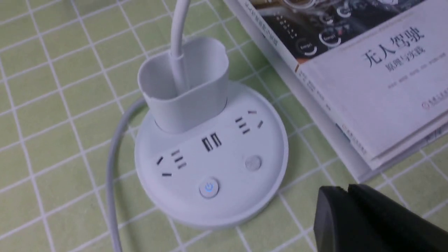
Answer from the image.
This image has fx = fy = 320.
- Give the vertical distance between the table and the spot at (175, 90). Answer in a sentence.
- It's 4.0 centimeters up.
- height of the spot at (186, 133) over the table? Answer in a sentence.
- It's 2.9 centimeters up.
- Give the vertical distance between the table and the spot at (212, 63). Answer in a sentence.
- It's 6.0 centimeters up.
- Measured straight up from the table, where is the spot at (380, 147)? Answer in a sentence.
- Its height is 3.5 centimeters.
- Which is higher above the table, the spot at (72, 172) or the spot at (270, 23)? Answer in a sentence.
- The spot at (270, 23) is higher.
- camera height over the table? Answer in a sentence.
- It's 27.8 centimeters up.
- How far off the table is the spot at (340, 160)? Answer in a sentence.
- Its height is 0.0 centimeters.
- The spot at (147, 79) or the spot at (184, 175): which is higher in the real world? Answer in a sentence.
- It's the spot at (147, 79).
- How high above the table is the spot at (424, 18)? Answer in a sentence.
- Its height is 2.5 centimeters.
